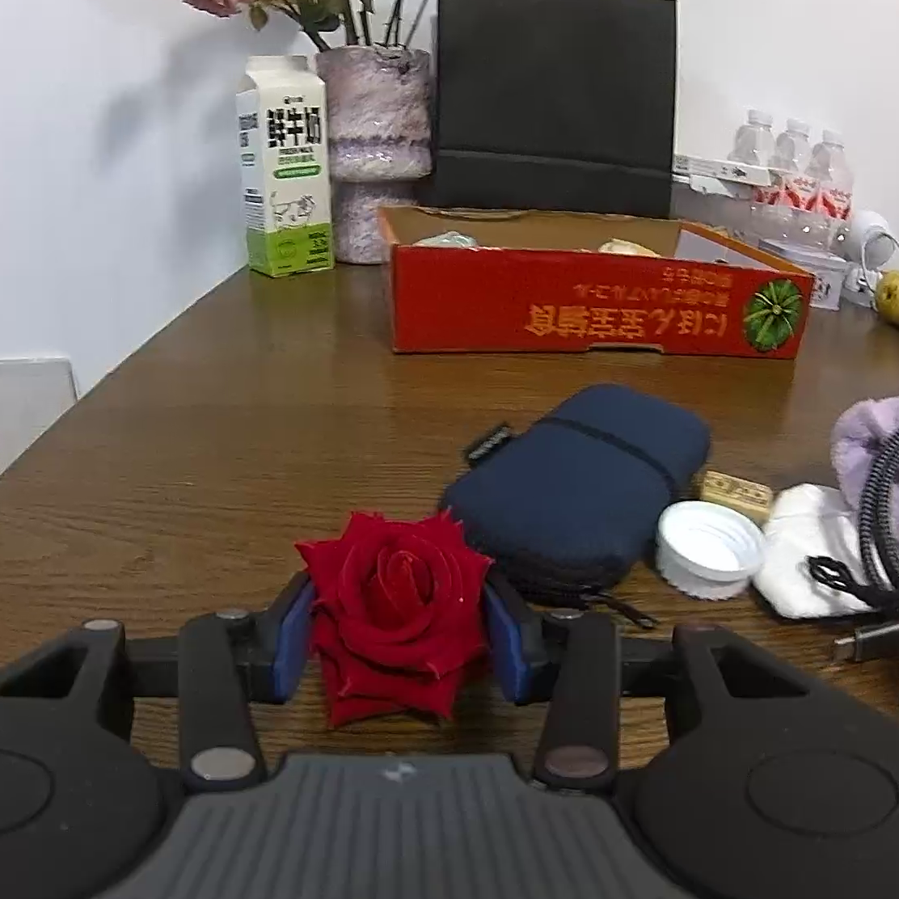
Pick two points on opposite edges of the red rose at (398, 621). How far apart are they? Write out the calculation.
True size ≈ 4.6 cm
Edge pixels: (391, 520), (405, 709)
Size in pixels = √((405 - 391)² + (709 - 520)²) = 190 px
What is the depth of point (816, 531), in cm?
19.1
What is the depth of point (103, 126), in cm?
66.6
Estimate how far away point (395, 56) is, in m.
0.511
